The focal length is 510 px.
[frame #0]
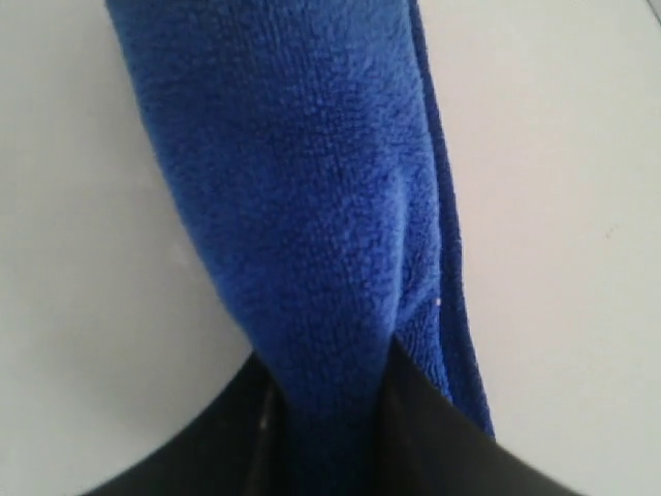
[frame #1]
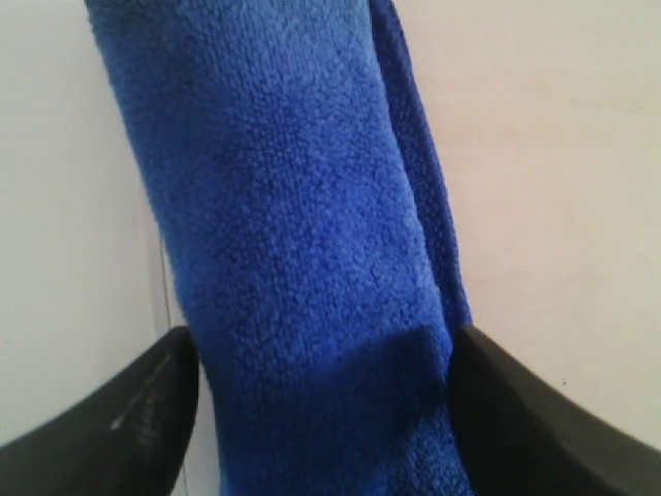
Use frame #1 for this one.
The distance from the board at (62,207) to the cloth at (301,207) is 0.08 metres.
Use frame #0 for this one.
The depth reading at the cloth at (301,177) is 0.09 metres.
